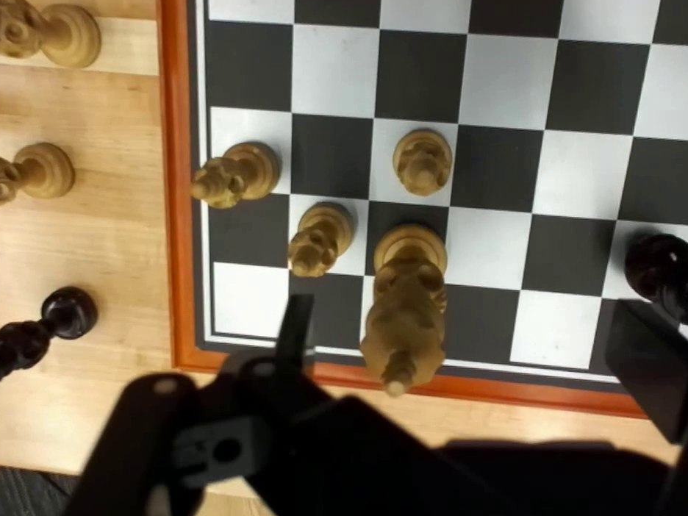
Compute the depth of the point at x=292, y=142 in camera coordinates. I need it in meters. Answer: 0.263 m
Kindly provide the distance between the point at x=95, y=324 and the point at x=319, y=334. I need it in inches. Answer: 5.6 in
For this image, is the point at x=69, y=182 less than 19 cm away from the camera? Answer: no
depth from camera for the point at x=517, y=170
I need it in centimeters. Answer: 25.0 cm
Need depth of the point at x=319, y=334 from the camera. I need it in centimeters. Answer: 28.9 cm
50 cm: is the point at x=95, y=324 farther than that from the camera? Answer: no
